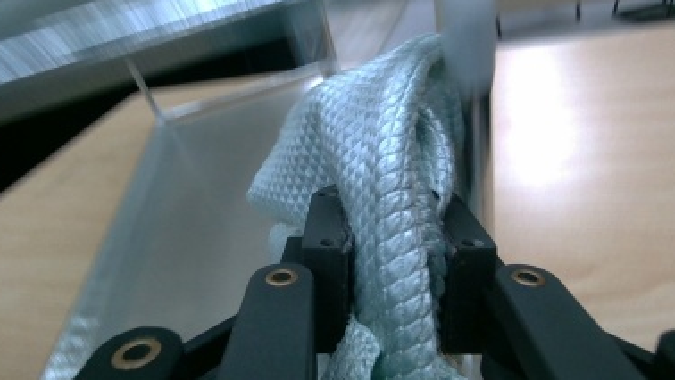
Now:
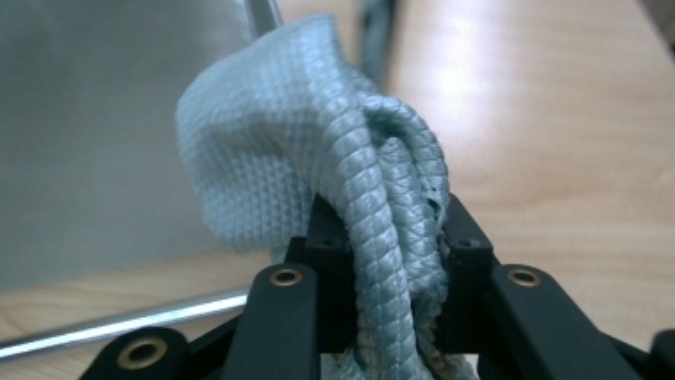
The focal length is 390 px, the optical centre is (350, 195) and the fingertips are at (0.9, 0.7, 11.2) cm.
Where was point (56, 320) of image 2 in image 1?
out of view
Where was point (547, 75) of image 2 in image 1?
[639, 150]
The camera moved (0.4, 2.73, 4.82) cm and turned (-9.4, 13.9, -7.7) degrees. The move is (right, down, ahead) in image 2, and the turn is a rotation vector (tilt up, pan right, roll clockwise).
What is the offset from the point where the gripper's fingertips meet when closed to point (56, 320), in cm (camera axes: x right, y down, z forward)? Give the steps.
In image 1: out of view, so can't triangulate
Depth ≈ 15.6 cm
Right of the camera = (x − centre x) × depth / focal length = (56 − 350) × 15.6 / 390 = -11.8 cm
Down from the camera = (y − centre y) × depth / focal length = (320 − 195) × 15.6 / 390 = 5.0 cm
From the fingertips = (right, down, depth) − fingertips = (-11.8, 5.0, 15.6) − (0.9, 0.7, 11.2) = (-12.7, 4.3, 4.4) cm
Would the fingertips close on that exact spot? no
